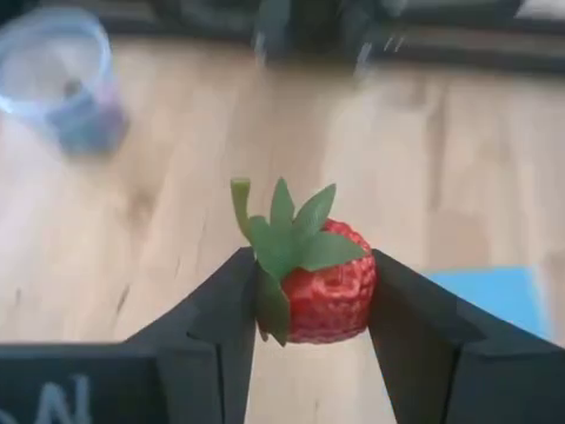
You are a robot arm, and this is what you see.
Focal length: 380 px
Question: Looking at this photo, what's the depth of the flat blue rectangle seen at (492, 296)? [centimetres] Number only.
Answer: 29.4

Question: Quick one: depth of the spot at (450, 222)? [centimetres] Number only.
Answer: 33.0

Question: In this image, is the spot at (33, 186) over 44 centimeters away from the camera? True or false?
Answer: false

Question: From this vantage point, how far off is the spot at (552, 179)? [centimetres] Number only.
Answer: 34.5

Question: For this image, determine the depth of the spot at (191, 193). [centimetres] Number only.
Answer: 34.4

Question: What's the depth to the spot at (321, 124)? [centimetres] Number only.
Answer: 37.5

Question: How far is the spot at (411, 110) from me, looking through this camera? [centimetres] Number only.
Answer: 38.0

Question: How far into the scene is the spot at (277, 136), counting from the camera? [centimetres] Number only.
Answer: 37.0

